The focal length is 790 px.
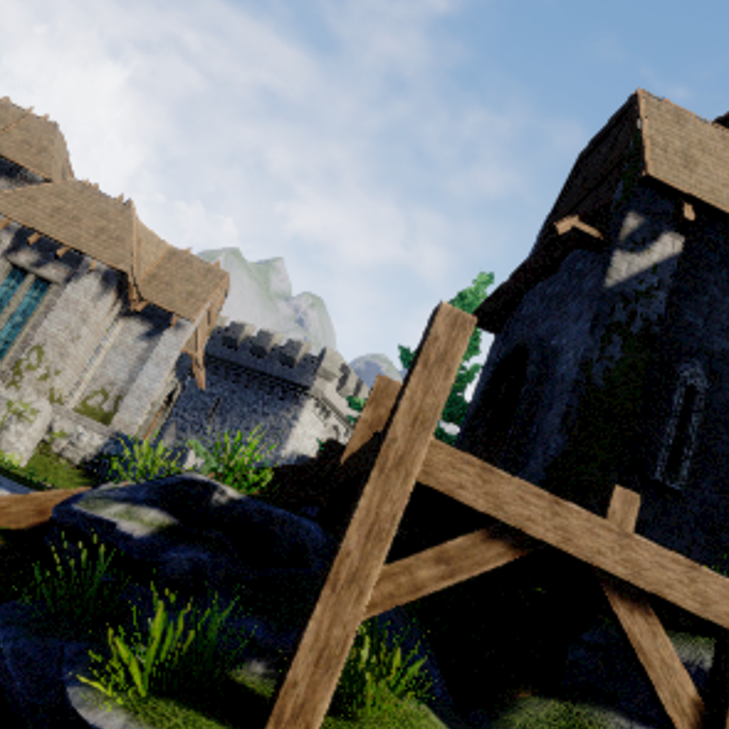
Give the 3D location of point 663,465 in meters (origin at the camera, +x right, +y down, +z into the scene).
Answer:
(4.16, 1.28, 11.29)

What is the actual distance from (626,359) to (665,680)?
19.4 feet

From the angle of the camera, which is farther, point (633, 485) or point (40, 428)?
point (40, 428)

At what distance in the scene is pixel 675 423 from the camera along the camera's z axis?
1145 centimetres

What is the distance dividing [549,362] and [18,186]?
29.6 metres

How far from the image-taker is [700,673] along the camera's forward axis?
24.1 feet

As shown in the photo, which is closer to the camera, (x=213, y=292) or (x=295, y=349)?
(x=213, y=292)

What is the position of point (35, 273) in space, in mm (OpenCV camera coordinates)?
(-12781, -3863, 31334)

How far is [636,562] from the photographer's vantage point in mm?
6265

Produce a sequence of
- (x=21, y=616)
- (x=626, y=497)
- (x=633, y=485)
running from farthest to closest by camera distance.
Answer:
(x=633, y=485), (x=626, y=497), (x=21, y=616)

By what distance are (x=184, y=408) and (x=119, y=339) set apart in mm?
24105

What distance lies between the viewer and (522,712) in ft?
25.2

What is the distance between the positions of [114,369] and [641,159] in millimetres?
26685

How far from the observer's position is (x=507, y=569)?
9.17 metres

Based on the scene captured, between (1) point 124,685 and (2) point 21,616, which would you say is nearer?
(1) point 124,685

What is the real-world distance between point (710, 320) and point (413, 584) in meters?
7.99

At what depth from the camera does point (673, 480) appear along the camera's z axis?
37.0 ft

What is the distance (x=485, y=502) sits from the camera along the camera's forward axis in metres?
6.18

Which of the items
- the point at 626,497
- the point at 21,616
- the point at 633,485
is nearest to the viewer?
the point at 21,616

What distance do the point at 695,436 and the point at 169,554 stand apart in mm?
7494

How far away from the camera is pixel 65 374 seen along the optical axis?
104 ft

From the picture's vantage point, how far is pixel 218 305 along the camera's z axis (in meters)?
39.5

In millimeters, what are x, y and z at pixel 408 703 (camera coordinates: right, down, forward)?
(356, 2427, 6570)
